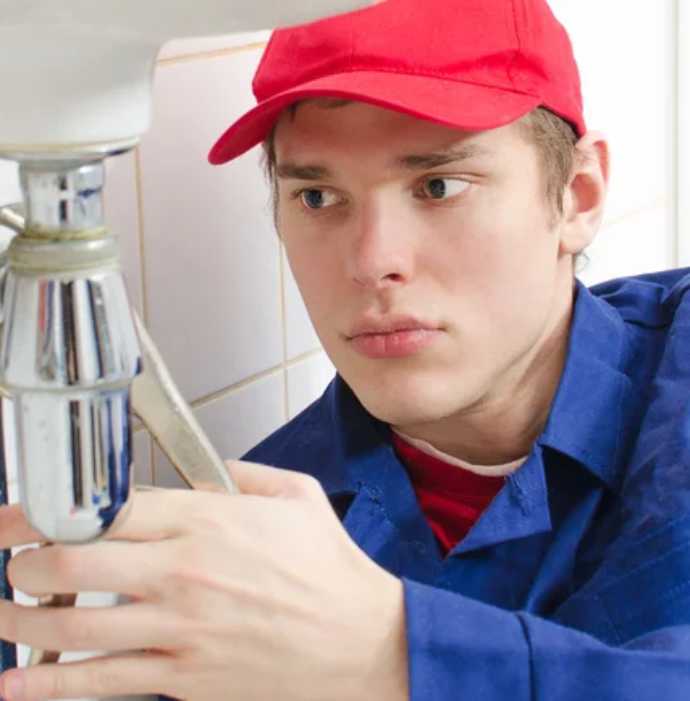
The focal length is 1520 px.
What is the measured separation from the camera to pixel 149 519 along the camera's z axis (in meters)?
0.65

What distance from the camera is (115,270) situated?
1.98 feet

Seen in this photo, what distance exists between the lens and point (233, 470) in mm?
720

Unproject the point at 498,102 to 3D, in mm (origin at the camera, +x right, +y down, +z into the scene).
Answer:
(98, -158, 969)

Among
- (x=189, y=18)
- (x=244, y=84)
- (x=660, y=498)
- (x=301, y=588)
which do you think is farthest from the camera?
(x=244, y=84)

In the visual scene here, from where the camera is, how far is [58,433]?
23.5 inches

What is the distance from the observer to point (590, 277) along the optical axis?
5.61ft

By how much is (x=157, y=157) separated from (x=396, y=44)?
8.3 inches

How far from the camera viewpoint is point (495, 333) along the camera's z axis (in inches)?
40.4

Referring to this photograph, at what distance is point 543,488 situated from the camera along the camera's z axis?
1025mm

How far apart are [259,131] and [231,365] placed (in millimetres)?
226

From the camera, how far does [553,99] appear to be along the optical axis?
105cm

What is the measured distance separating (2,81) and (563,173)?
23.9 inches

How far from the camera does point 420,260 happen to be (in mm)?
987

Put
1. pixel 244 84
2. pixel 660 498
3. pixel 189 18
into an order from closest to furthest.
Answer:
pixel 189 18, pixel 660 498, pixel 244 84

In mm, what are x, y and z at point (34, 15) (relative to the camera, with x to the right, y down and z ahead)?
(-105, -114, 516)

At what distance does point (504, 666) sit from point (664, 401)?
0.34m

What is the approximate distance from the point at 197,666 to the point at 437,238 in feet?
1.34

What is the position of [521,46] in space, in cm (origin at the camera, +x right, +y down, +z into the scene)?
(12, -20, 101)

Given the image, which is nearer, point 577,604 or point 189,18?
point 189,18

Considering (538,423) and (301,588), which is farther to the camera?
(538,423)

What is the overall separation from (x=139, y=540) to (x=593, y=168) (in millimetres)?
601
